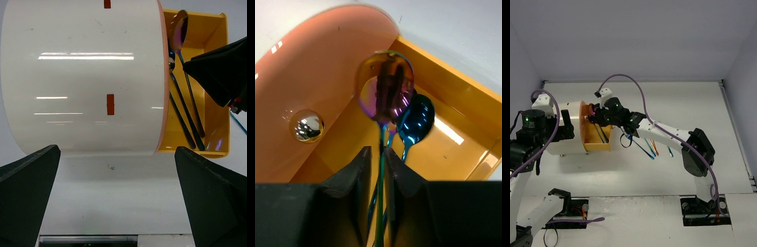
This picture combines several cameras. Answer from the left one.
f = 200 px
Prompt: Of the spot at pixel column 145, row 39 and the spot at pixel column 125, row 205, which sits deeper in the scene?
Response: the spot at pixel column 125, row 205

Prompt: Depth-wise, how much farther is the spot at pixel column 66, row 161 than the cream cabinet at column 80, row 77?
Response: 22.4 centimetres

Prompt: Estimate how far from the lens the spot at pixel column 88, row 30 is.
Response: 20.2 centimetres

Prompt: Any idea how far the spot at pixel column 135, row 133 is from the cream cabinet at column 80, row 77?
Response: 8.4 centimetres

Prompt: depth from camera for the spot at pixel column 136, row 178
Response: 43.2 centimetres

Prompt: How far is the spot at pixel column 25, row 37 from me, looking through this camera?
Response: 19.7 centimetres

